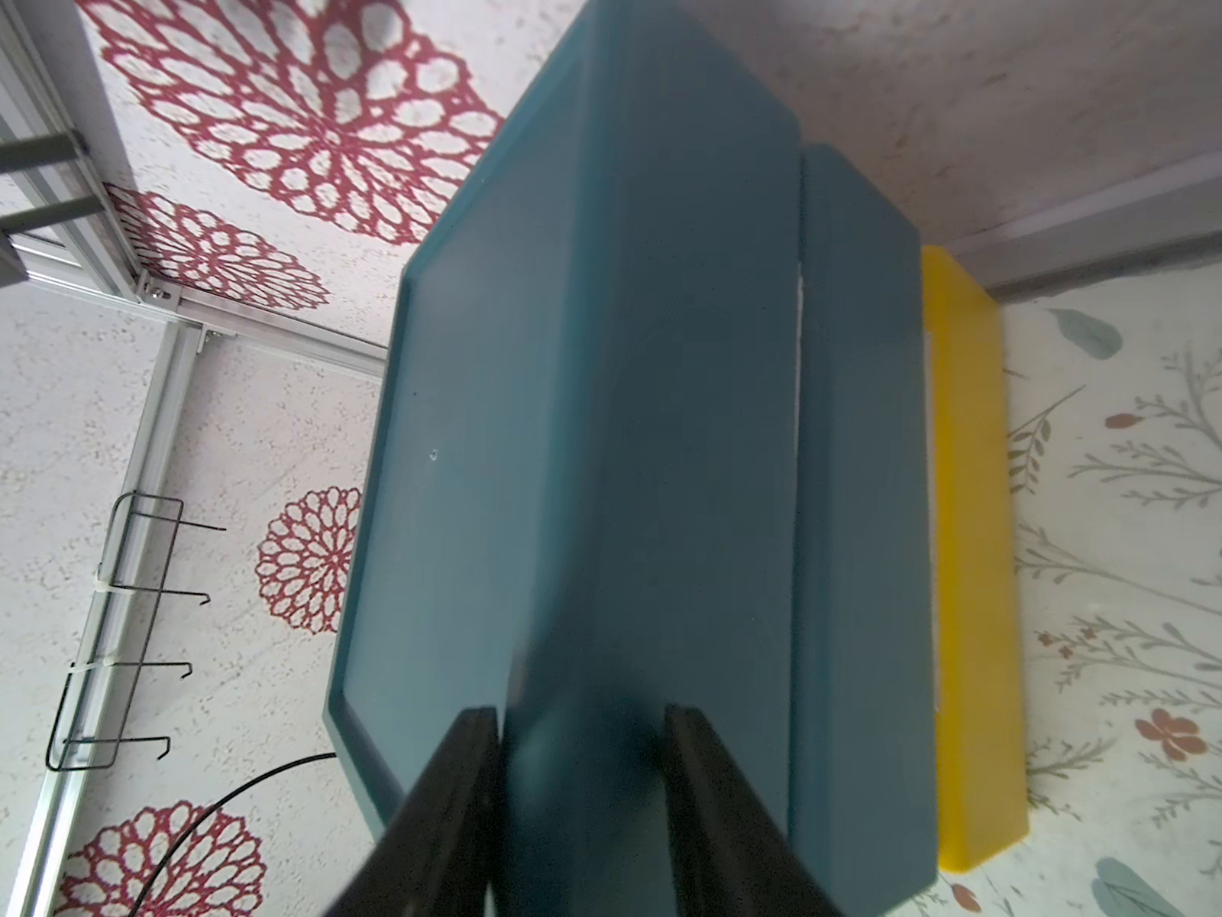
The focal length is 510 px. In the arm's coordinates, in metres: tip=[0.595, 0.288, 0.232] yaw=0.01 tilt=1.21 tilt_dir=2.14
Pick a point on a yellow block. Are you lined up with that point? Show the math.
Yellow block: pixel (979, 663)
Spot straight below the gripper: (582, 741)
Offset right in the picture ≈ 0.010 m
Offset up in the picture ≈ 0.020 m
Picture right, in the arm's axes = (cos(yaw), sin(yaw)) = (cos(0.01), sin(0.01)) = (1.000, 0.010)
Picture up, in the arm's axes = (-sin(yaw), cos(yaw)) = (-0.010, 1.000)
Move = offset right * picture right + offset up * picture up = 0.010 * (1.000, 0.010) + 0.020 * (-0.010, 1.000) = (0.010, 0.020) m
New position = tip + move = (0.595, 0.288) + (0.010, 0.020) = (0.605, 0.308) m
Distance to move = sqrt(0.010^2 + 0.020^2) = 0.022 m
Lined up (within 0.02 m)? 0.022 >= 0.02, so no
